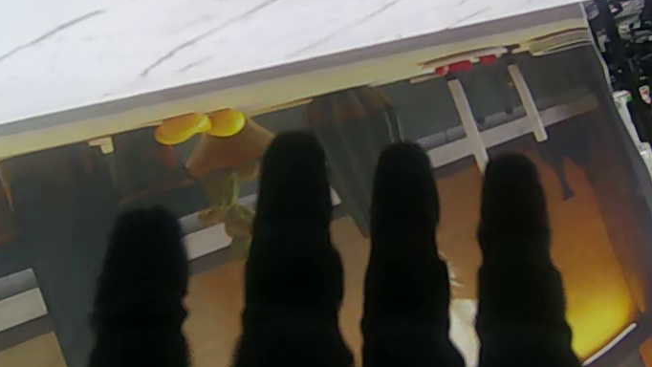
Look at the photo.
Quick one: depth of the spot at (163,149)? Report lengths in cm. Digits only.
59
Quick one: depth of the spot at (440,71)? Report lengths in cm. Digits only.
71
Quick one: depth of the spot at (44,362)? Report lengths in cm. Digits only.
53
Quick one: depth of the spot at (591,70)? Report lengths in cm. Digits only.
82
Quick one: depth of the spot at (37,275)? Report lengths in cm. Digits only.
54
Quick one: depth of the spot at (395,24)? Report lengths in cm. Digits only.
35
